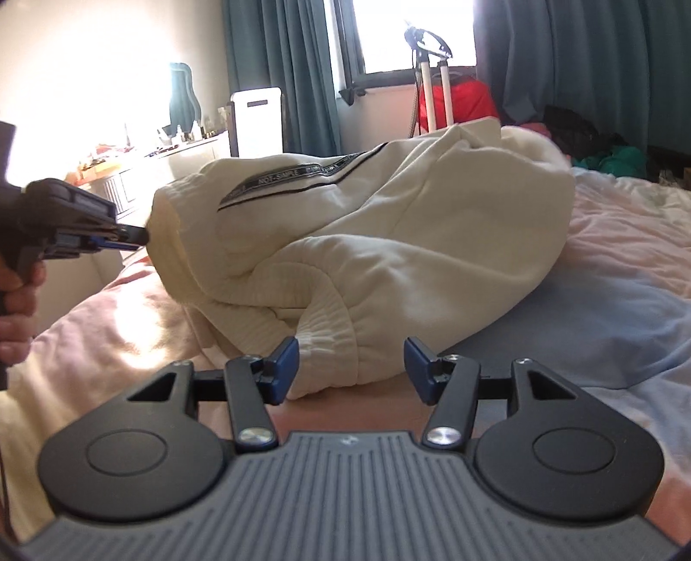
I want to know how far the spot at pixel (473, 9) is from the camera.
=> Somewhere near 108.8 cm.
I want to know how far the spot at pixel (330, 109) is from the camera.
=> Somewhere near 165.4 cm.
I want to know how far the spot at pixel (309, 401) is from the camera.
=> Somewhere near 19.3 cm.
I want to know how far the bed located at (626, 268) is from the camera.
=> Somewhere near 26.4 cm.
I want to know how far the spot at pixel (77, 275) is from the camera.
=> Somewhere near 118.8 cm.
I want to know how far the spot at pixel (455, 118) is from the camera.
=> Somewhere near 119.0 cm.
